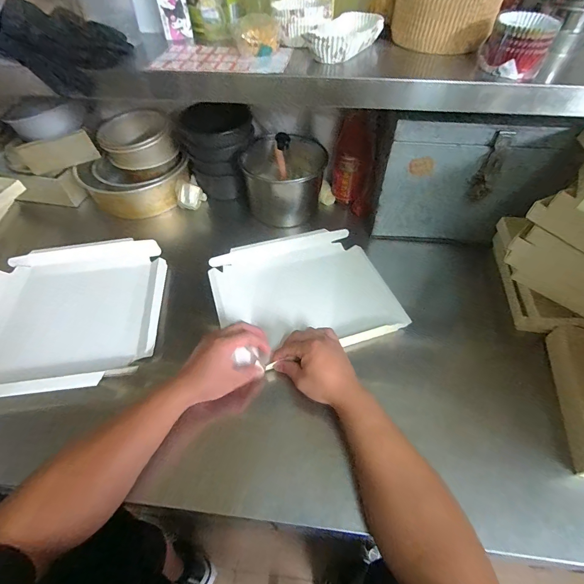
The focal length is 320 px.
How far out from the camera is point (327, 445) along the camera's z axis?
446 millimetres

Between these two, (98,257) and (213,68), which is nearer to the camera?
(213,68)

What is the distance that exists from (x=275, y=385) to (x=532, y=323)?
1.429 feet

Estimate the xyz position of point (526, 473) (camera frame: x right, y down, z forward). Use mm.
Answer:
(319, 247, 424)

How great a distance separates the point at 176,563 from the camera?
2.784 feet

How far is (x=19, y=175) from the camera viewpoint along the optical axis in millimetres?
762

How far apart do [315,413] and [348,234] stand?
1.336 ft

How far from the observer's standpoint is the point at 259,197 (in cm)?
73.5

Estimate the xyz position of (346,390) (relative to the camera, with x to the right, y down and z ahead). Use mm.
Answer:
(74, 135, 432)

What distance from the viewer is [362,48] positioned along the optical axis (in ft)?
1.639

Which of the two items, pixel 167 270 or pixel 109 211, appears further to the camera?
pixel 109 211

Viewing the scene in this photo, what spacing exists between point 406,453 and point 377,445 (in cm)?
3.4

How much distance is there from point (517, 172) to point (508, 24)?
231 mm

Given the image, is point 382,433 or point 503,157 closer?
point 382,433

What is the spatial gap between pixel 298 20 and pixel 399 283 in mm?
524

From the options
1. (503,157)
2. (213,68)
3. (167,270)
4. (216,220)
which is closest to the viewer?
(213,68)

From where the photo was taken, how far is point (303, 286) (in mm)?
637

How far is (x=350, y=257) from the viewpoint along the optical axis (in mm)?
665

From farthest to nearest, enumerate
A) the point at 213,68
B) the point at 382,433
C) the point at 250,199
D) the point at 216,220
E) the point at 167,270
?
the point at 216,220 > the point at 250,199 > the point at 167,270 > the point at 213,68 > the point at 382,433

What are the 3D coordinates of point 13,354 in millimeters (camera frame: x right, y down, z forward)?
(-478, 109, 554)

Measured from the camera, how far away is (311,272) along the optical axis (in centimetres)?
65.2

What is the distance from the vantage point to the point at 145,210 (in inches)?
30.60

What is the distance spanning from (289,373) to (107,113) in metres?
0.754
